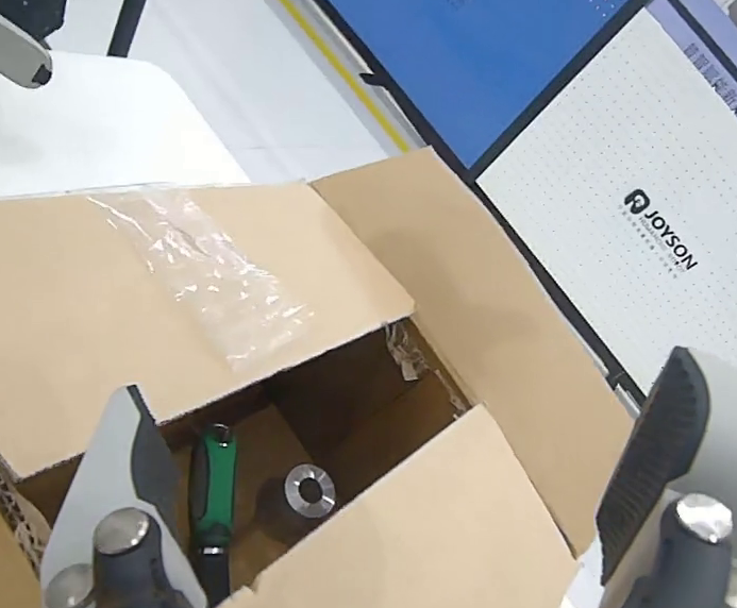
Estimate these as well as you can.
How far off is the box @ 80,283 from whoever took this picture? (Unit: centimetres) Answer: 23 cm, roughly.
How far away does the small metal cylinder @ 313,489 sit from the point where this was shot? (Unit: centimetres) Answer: The depth is 35 cm.
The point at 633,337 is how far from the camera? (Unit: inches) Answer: Close to 89 in.
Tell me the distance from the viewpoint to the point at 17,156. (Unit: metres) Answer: 0.45 m, roughly.
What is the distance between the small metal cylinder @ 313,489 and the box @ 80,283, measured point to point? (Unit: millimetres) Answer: I get 202 mm.
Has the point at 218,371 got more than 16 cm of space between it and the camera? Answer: yep
